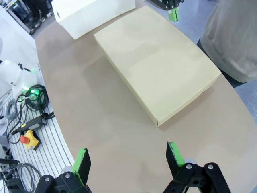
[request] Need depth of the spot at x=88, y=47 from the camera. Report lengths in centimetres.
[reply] Around 58.2 cm.
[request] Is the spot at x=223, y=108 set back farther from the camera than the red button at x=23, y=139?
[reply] Nope.
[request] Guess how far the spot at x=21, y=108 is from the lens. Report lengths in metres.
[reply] 0.668 m or so.
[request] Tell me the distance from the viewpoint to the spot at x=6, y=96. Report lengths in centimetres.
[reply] It's 82.0 cm away.
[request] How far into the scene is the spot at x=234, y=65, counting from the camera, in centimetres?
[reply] 48.4 cm or so.
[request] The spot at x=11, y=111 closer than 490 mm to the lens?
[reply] Nope.
